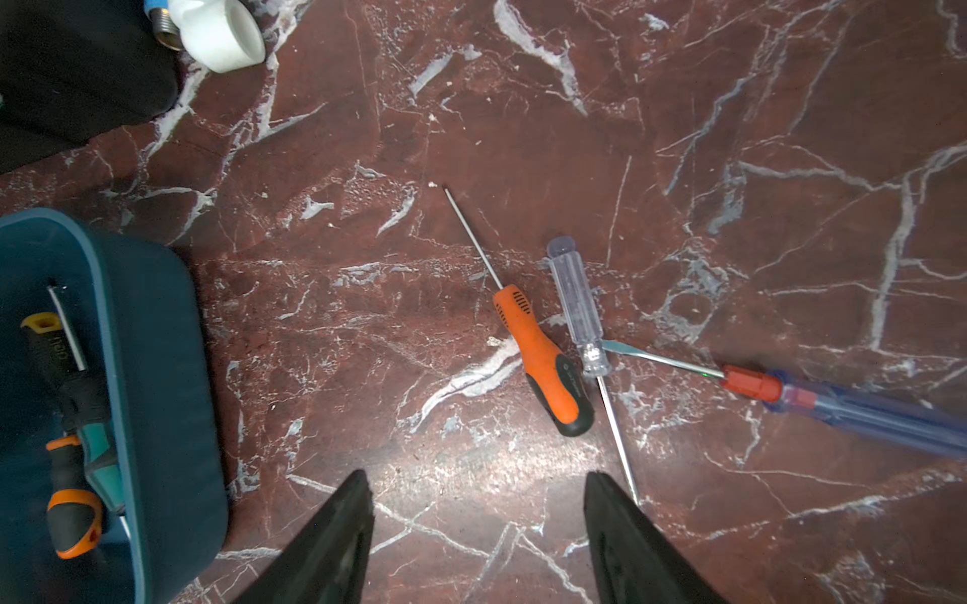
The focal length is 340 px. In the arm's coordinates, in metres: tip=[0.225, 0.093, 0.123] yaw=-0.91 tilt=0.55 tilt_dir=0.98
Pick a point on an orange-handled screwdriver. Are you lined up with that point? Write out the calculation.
Orange-handled screwdriver: at (545, 356)
Where the gripper would land: (513, 397)
Error right in the picture ≈ 0.019 m
Error up in the picture ≈ 0.026 m
Picture right, in the arm's axes = (cos(yaw), sin(yaw)) = (cos(-0.91), sin(-0.91)) = (0.614, -0.790)
Picture up, in the arm's axes = (-sin(yaw), cos(yaw)) = (0.790, 0.614)
Move = error right * picture right + error up * picture up = 0.019 * (0.614, -0.790) + 0.026 * (0.790, 0.614) = (0.032, 0.001) m
New position = tip + move = (0.225, 0.093) + (0.032, 0.001) = (0.257, 0.094) m
Distance to move = sqrt(0.032^2 + 0.001^2) = 0.032 m
Lined up (within 0.02 m)? 0.032 >= 0.02, so no
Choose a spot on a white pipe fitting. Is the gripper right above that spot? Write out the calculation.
White pipe fitting: at (222, 33)
Where the gripper would land: (513, 397)
Error right in the picture ≈ -0.176 m
Error up in the picture ≈ 0.209 m
Picture right, in the arm's axes = (cos(yaw), sin(yaw)) = (cos(-0.91), sin(-0.91)) = (0.614, -0.790)
Picture up, in the arm's axes = (-sin(yaw), cos(yaw)) = (0.790, 0.614)
Move = error right * picture right + error up * picture up = -0.176 * (0.614, -0.790) + 0.209 * (0.790, 0.614) = (0.057, 0.267) m
New position = tip + move = (0.225, 0.093) + (0.057, 0.267) = (0.282, 0.360) m
Distance to move = sqrt(0.057^2 + 0.267^2) = 0.273 m
Lined up (within 0.02 m)? 0.273 >= 0.02, so no
